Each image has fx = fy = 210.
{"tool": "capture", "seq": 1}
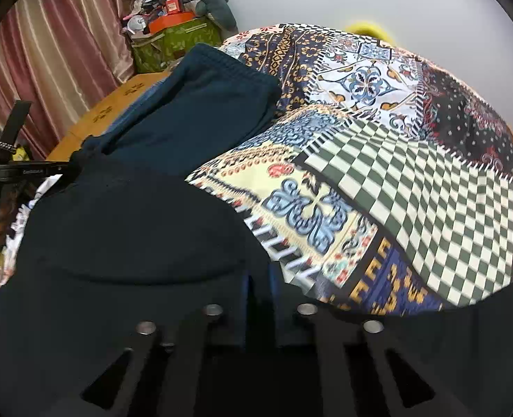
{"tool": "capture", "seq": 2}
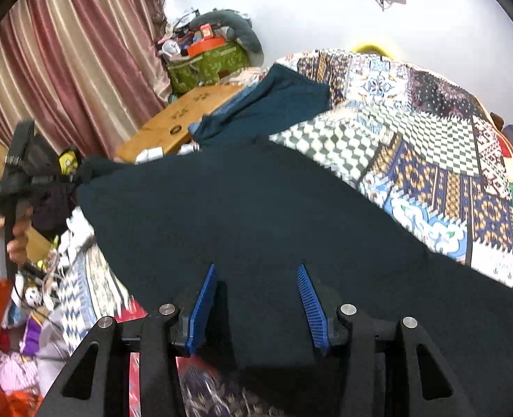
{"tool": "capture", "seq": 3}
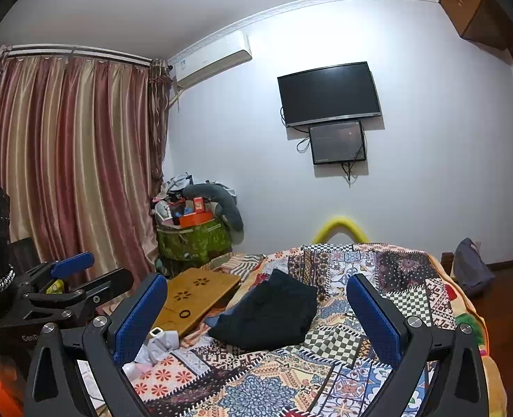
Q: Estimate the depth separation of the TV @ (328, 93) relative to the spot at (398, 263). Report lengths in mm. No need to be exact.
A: 665
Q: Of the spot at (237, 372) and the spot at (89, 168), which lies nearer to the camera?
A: spot at (237, 372)
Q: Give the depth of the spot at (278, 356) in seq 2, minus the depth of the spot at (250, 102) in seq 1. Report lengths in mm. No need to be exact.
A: -176
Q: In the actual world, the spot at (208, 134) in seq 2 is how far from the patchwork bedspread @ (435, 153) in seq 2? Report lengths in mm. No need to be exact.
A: 487
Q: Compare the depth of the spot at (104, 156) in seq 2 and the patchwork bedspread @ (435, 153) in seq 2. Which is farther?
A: spot at (104, 156) in seq 2
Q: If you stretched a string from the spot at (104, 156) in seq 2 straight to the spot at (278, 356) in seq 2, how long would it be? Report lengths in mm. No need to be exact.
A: 1742
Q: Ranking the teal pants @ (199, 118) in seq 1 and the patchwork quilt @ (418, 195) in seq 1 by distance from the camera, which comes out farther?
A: teal pants
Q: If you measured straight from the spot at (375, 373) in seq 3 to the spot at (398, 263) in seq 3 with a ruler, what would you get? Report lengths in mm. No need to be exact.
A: 486
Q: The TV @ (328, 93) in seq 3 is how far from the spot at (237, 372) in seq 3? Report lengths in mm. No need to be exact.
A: 1625
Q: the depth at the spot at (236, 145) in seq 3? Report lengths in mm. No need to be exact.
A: 1830
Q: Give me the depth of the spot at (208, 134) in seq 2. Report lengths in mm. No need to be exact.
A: 466
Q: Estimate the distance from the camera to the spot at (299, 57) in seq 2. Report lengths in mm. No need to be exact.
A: 617
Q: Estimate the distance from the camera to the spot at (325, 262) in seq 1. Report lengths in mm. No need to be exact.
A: 120
